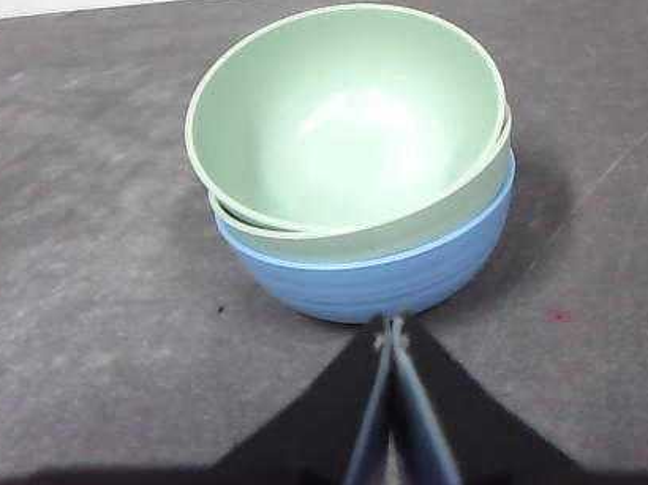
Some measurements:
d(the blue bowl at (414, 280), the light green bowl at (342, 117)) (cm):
11.5
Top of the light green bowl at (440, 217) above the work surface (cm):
7.1
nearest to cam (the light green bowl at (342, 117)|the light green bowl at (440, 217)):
light green bowl at (440, 217)
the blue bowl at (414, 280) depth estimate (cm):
27.8
